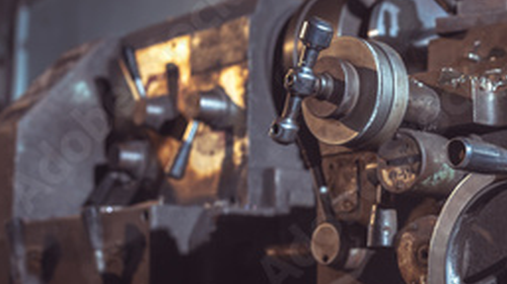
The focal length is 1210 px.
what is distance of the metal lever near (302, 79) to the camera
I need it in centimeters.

About 120.3cm.

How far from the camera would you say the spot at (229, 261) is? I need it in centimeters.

Depth: 165.2cm.

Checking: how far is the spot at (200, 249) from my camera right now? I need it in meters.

The depth is 1.634m.

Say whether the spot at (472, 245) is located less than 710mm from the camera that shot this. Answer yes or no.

no

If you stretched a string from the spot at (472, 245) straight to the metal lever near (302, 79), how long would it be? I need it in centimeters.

Around 25.1cm.

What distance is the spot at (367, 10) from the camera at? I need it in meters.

It's roughly 1.637m from the lens.

